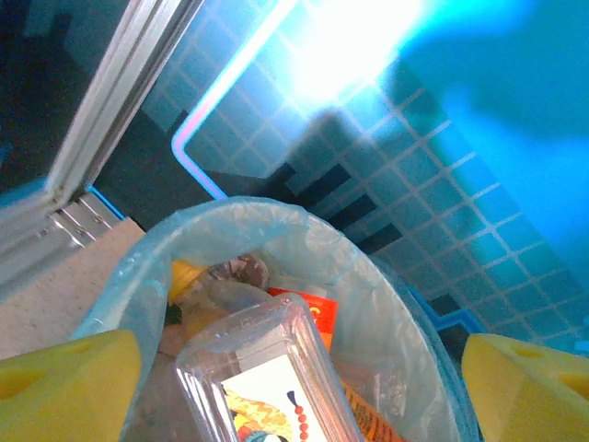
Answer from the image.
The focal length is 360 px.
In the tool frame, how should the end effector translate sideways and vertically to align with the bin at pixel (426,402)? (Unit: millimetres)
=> 95 mm right; 167 mm down
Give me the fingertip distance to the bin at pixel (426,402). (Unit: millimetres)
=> 221 mm
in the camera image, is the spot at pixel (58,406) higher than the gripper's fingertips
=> no
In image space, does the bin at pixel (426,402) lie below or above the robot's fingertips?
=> below
